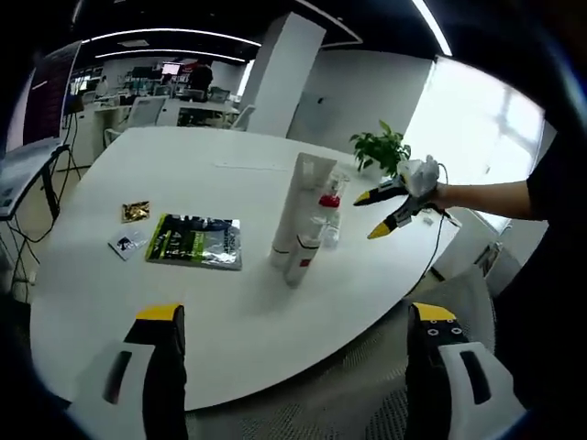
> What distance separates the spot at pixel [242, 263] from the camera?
Around 29.9 cm.
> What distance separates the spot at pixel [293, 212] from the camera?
Around 26.5 cm.
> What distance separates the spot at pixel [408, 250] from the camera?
Around 52.4 cm.
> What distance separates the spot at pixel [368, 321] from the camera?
Around 27.4 cm.
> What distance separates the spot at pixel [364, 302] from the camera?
Around 30.9 cm.
